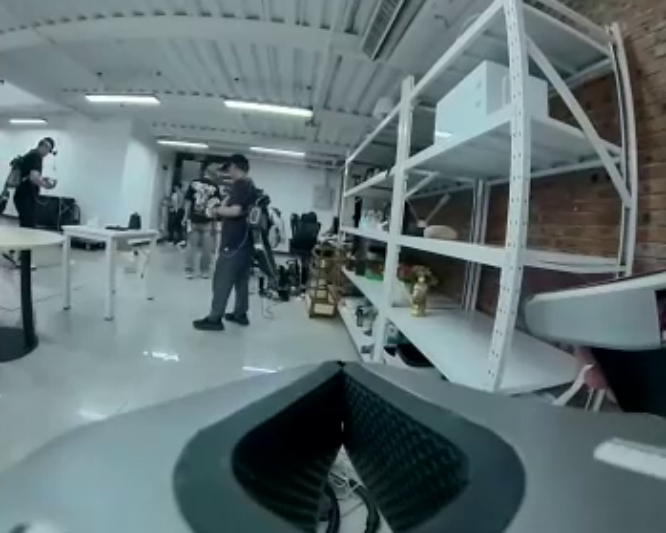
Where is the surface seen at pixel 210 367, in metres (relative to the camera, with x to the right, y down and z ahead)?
(-0.815, 0.694, 1.855)

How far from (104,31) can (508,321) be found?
3827 mm

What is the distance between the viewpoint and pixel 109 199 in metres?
4.378

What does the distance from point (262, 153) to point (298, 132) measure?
836mm

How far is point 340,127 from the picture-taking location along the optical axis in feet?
15.546

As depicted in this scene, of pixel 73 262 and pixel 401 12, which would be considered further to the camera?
pixel 73 262

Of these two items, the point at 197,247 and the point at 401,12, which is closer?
the point at 401,12

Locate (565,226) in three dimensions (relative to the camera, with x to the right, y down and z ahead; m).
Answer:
(1.107, -0.160, 1.138)

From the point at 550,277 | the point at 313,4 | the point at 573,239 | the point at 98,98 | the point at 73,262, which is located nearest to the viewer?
the point at 573,239

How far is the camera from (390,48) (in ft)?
6.795

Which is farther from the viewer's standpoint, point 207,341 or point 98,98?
point 98,98

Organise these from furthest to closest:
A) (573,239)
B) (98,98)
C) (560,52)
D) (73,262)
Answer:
(73,262) > (98,98) > (573,239) > (560,52)

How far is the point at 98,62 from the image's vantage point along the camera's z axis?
2.599 meters

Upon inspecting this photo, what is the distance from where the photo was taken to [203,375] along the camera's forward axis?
1744 mm

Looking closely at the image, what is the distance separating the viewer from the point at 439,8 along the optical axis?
54.44 inches

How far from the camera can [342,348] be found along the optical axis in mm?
2440

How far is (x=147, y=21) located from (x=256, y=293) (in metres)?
3.367

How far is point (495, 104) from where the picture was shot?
83.0 cm

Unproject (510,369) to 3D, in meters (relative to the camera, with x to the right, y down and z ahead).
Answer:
(0.623, 0.383, 0.920)

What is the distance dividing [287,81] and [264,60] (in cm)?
54.3

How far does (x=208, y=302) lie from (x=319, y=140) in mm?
3697

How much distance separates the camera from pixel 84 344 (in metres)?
1.707

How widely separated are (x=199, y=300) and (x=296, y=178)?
3334mm
